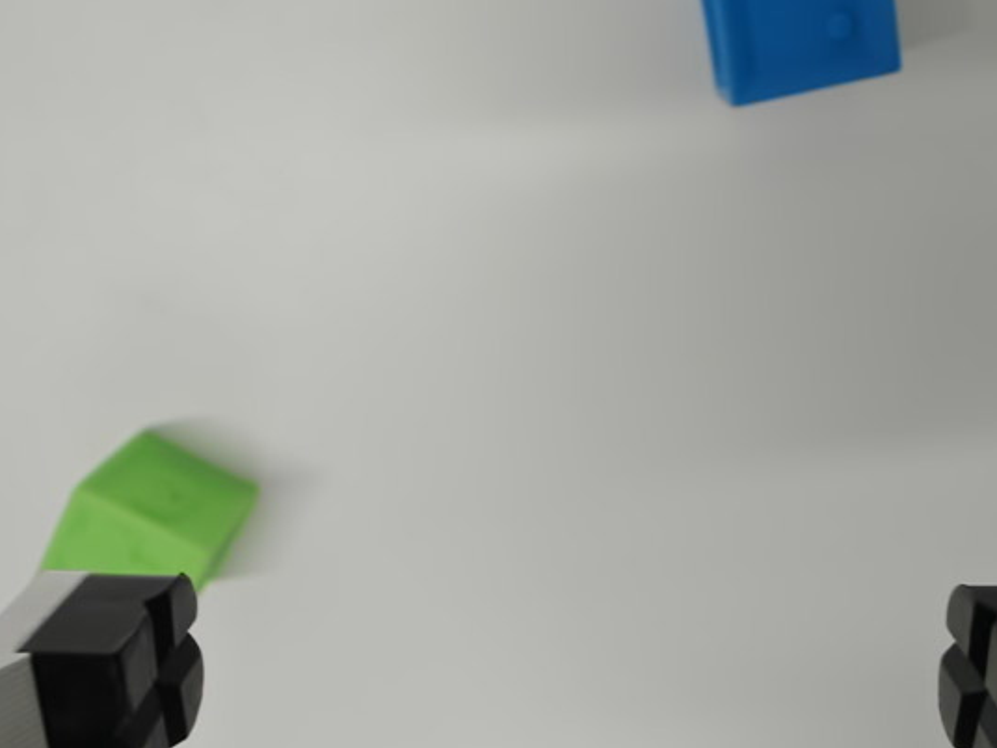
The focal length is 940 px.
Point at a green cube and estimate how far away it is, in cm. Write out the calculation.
Position in the image: (157, 510)
Edge pixels: (77, 490), (220, 561)
Apparent span = √((220 − 77)² + (561 − 490)²) = 160 px
True span ≈ 5.8 cm
Distance from the camera = focal length × true span / apparent span = 940 × 5.8 / 160 = 34.1 cm
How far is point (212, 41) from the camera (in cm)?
35.1
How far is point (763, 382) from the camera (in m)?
0.39
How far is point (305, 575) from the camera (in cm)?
42.1
